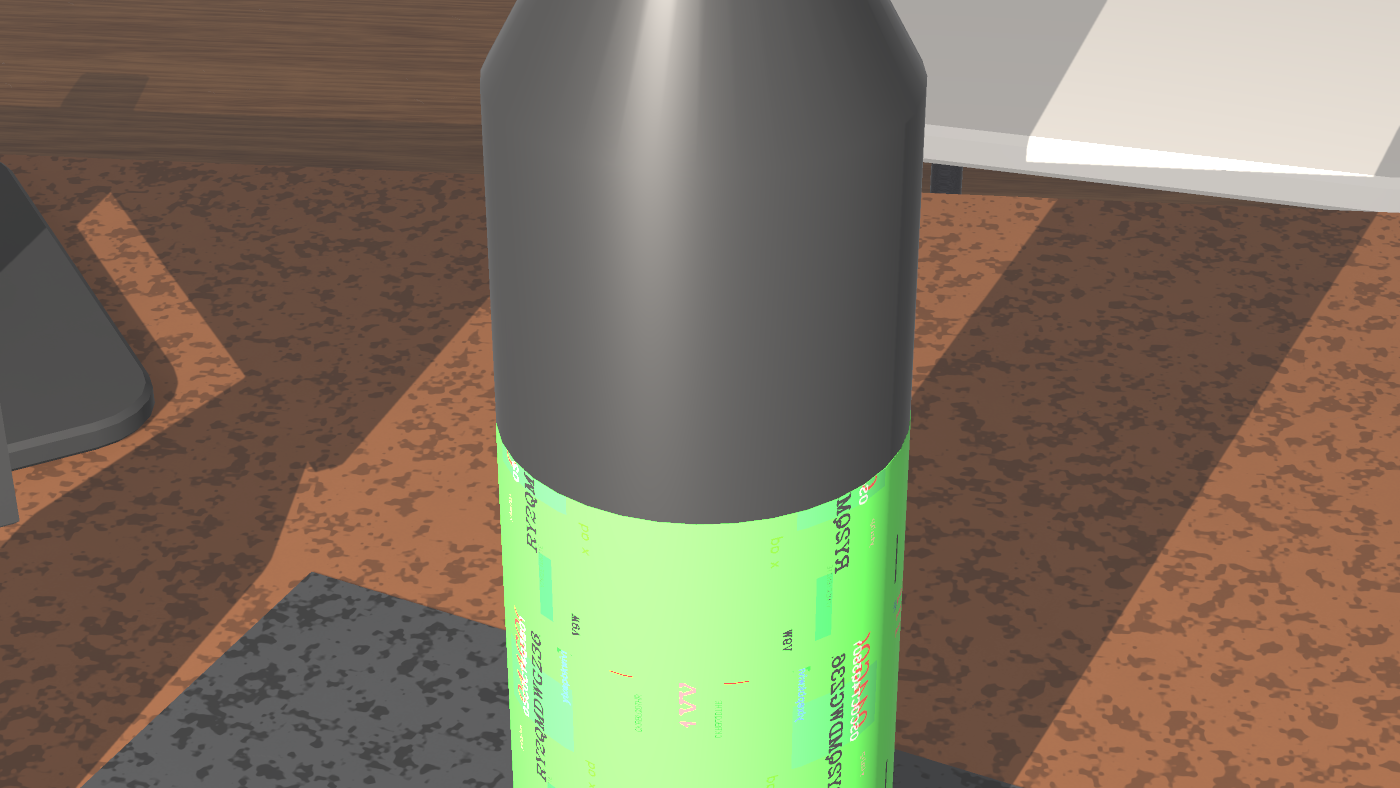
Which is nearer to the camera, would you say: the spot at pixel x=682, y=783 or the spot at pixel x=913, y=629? the spot at pixel x=682, y=783
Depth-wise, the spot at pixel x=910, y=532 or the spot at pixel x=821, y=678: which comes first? the spot at pixel x=821, y=678
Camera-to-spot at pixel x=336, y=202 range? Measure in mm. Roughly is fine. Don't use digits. nine hundred seventy-one millimetres
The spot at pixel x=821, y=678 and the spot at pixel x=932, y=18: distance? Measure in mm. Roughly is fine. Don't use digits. one thousand five hundred seven millimetres
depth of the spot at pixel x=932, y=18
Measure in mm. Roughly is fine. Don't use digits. two thousand millimetres
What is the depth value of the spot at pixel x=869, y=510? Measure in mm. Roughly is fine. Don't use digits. five hundred thirty millimetres
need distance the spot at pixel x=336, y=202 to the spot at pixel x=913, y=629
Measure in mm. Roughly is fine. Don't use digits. three hundred thirty-three millimetres
